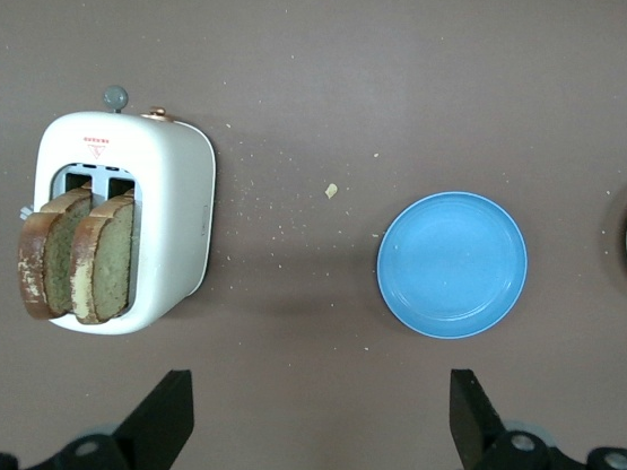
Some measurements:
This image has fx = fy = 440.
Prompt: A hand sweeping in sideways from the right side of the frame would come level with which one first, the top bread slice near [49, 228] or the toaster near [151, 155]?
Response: the toaster

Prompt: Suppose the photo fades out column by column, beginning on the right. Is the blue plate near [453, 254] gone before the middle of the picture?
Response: yes

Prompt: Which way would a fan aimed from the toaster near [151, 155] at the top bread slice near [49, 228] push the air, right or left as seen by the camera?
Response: left

